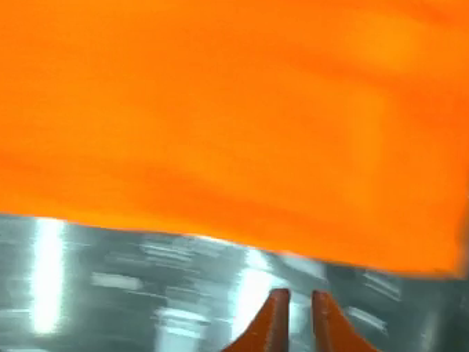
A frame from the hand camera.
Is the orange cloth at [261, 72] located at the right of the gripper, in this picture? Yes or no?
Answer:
no
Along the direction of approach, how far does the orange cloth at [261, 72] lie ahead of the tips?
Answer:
approximately 12.1 cm
